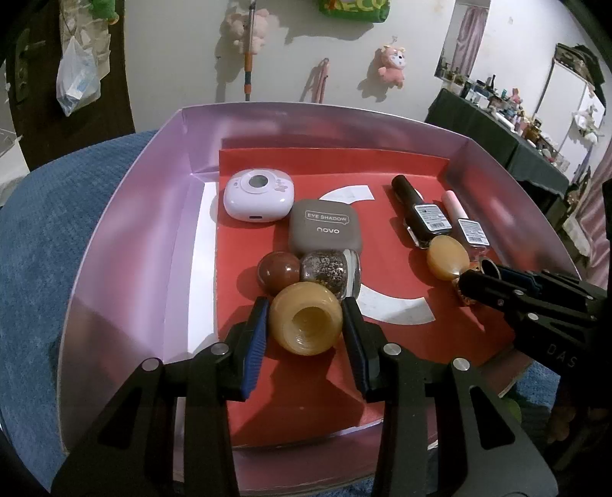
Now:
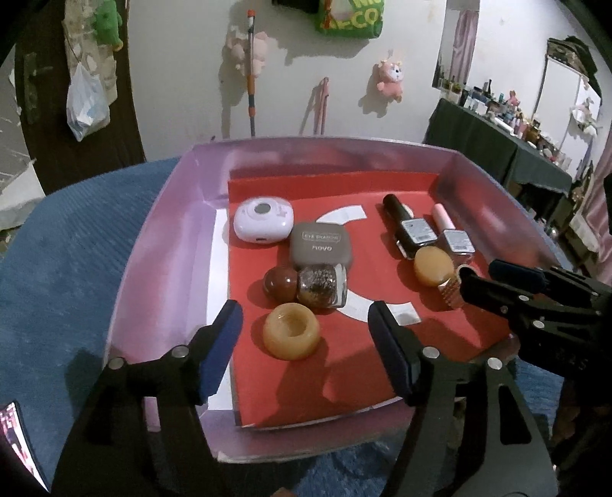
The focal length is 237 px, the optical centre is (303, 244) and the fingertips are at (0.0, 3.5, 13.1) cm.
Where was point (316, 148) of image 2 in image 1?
[319, 119]
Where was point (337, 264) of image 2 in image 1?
[345, 250]
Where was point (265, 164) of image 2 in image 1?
[262, 134]
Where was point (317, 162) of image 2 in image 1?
[320, 135]
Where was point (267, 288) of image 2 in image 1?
[262, 278]
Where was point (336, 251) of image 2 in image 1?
[344, 235]
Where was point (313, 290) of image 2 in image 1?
[320, 281]
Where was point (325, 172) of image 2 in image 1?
[329, 147]
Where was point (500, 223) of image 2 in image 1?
[510, 216]
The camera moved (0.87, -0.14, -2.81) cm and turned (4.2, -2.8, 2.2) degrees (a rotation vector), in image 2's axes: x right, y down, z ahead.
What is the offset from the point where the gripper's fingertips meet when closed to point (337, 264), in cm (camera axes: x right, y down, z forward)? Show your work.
Match in image 1: (345, 250)
Lens distortion: small
With the camera's turn undone = (345, 250) rotated by (-4.2, 2.8, -2.2) degrees = (358, 266)
Disparity in x = 358 - 337 = 21 px
Pixels from centre = 358 - 303 = 55 px
Depth = (focal length * move right - pixels from centre * move ahead) / disparity = (237 * 0.87 - 55 * (-2.81)) / 21 = (206.19 - (-154.55)) / 21 = 360.74 / 21 = 17.2 cm
Right of the camera = (x - centre x) * depth / focal length = (337 - 303) * 17.2 / 237 = 2.5 cm
Down from the camera = (y - centre y) * depth / focal length = (264 - 244) * 17.2 / 237 = 1.5 cm
Offset = (right, down, depth) - fingertips = (2.5, 1.5, 17.2) - (0.0, 3.5, 13.1) = (2.5, -2.0, 4.1) cm
Between the fingers? no
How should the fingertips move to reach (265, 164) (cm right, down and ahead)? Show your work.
Match in image 1: (262, 134)
Lens distortion: small
With the camera's turn undone = (262, 134) rotated by (-4.2, 2.8, -2.2) degrees = (271, 157)
Disparity in y = 157 - 164 = -7 px, too small to triangulate
Depth by eye: about 22.1 cm
Right of the camera: about -3.7 cm
Down from the camera: about -7.9 cm
Offset = (right, down, depth) - fingertips = (-3.7, -7.9, 22.1) - (0.0, 3.5, 13.1) = (-3.7, -11.4, 9.0) cm
Between the fingers? no
